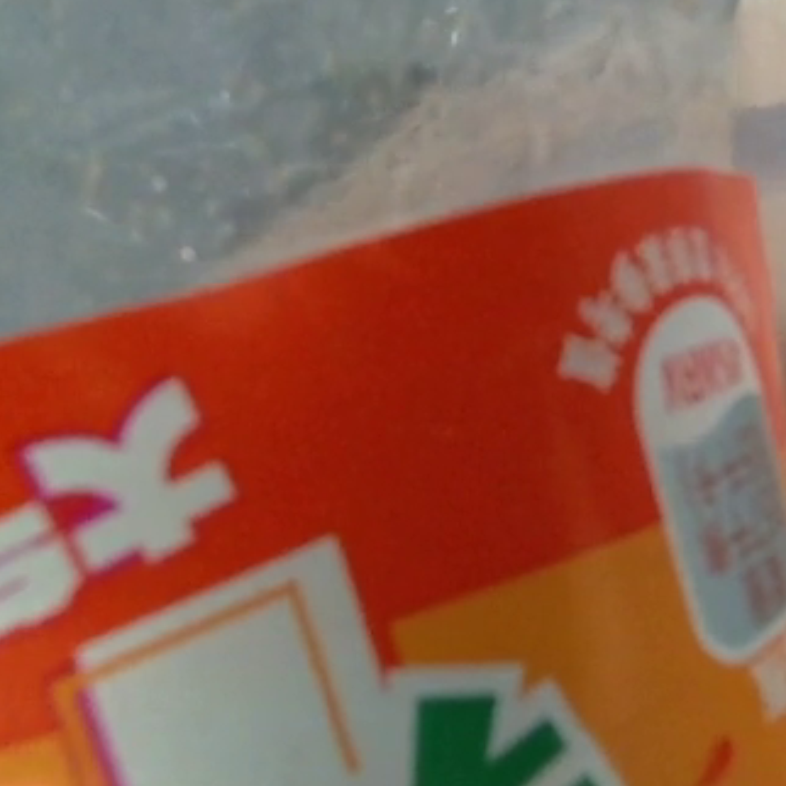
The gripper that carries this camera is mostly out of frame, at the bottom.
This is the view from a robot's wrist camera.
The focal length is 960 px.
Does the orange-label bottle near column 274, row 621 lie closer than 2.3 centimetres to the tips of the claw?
No

